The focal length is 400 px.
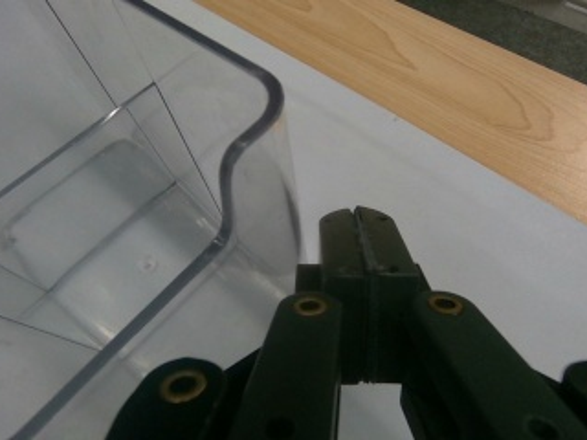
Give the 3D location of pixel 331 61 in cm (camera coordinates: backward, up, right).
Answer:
(-23.5, 9.4, 2.3)

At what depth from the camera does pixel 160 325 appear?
0.14 m

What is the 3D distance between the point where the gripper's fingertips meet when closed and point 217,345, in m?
0.06

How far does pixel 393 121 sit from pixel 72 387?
6.45 inches

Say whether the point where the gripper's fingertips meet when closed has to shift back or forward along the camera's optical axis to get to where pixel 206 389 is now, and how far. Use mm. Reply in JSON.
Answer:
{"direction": "back", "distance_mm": 56}

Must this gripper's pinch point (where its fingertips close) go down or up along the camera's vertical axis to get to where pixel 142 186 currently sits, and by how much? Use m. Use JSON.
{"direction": "up", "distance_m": 0.021}

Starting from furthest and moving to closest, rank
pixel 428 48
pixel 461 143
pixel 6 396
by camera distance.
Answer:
pixel 428 48 > pixel 461 143 > pixel 6 396

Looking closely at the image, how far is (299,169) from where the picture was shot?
0.571ft

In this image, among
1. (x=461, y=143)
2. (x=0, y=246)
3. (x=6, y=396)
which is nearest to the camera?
(x=6, y=396)

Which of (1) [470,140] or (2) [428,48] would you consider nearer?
(1) [470,140]

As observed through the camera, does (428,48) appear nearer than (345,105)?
No

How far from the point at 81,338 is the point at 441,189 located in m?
0.15

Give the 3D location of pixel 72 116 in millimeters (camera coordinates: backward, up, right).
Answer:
(-202, 51, -108)

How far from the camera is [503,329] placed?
0.13 m

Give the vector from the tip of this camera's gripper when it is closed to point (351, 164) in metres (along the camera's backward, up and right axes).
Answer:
(-0.061, 0.031, 0.010)

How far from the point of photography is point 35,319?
0.496 feet

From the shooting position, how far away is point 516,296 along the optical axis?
0.14 meters

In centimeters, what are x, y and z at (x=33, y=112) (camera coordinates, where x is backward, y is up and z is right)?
(-20.5, 5.4, -12.9)

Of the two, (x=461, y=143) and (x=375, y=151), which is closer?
(x=375, y=151)

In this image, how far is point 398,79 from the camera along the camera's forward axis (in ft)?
0.73

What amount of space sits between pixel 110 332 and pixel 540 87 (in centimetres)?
24.1

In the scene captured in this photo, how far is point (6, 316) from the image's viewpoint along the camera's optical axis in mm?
153

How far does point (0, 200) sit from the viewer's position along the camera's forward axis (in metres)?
0.18

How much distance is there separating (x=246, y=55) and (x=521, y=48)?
4.126 feet

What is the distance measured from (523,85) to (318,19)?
132 mm

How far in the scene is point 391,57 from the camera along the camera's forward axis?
0.765ft

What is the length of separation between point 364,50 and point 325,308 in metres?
0.21
